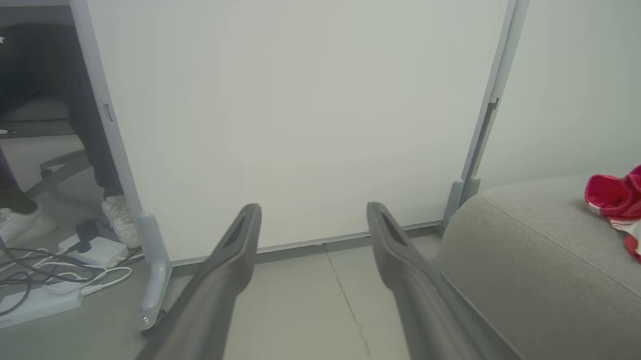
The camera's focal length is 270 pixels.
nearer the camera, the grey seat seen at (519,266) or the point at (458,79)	The grey seat seen at (519,266).
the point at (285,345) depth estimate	60.1cm.
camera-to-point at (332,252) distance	91.0cm.
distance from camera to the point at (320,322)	65.9cm.
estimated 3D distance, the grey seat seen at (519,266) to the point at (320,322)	46.1cm.
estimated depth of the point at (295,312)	68.4cm.
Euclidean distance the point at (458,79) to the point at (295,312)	78.2cm.
